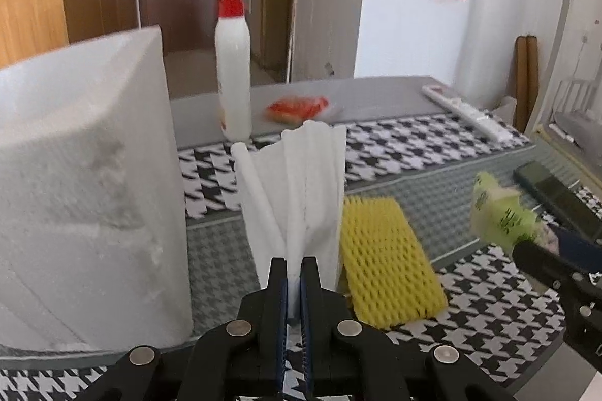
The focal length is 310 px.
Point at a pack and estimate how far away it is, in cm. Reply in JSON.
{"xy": [501, 213], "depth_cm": 15.5}
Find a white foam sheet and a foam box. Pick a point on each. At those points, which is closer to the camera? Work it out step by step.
White foam sheet: at (297, 198), depth ≈ 13.9 cm
Foam box: at (36, 198), depth ≈ 8.5 cm
Comparison: 8.5 < 13.9
Answer: foam box
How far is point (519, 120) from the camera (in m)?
1.857
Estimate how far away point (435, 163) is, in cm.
35.6
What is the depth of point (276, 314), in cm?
8.3
